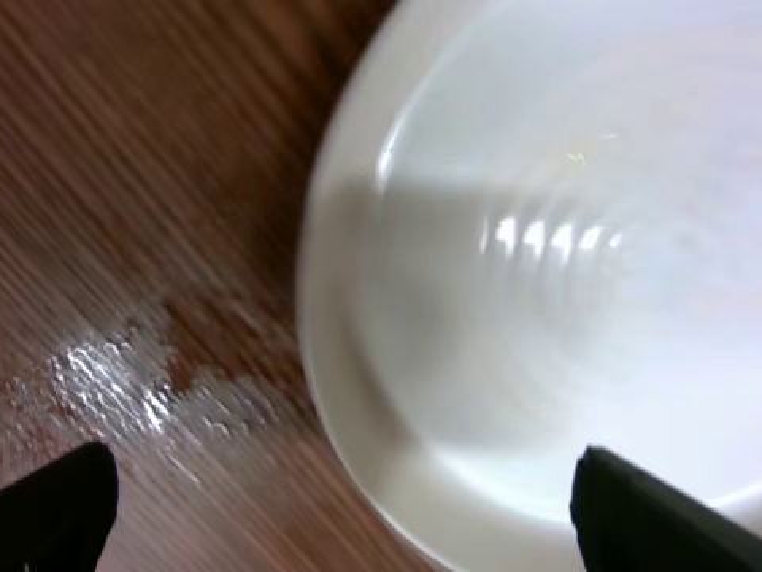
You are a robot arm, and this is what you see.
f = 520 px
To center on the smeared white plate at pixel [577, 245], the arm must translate right.
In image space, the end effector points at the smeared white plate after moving up.
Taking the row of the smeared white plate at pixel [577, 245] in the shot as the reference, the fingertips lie below it.
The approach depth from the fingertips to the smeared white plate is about 5.4 cm.
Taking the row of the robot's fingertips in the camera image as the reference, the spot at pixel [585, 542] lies below it.
